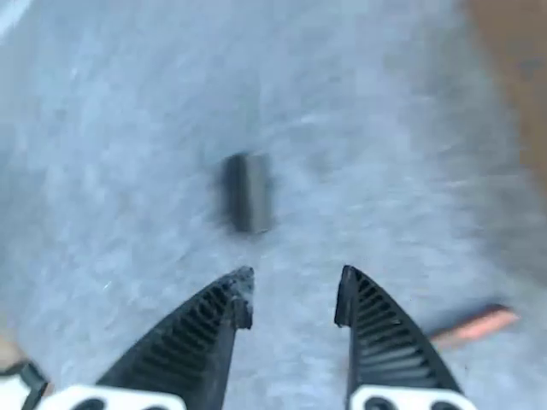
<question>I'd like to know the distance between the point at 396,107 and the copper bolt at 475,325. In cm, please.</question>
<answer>10.4</answer>
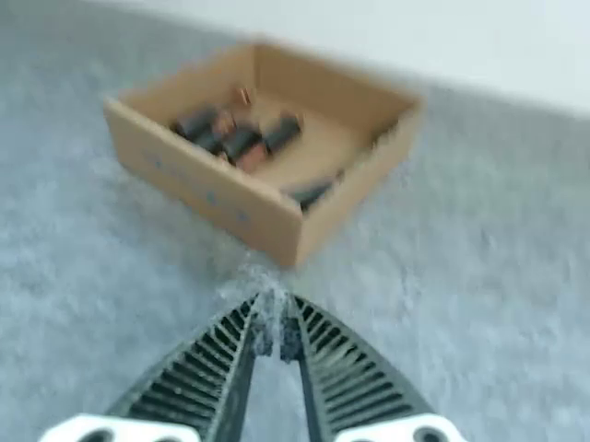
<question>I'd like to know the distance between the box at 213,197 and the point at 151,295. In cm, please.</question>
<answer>6.2</answer>
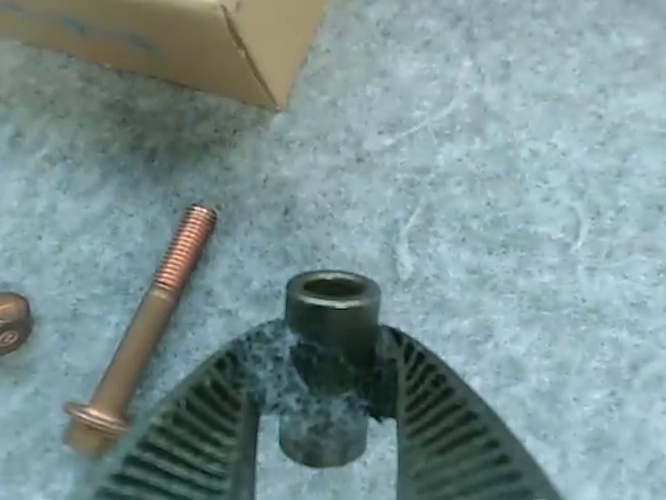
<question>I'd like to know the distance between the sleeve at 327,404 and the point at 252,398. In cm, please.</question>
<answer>1.3</answer>
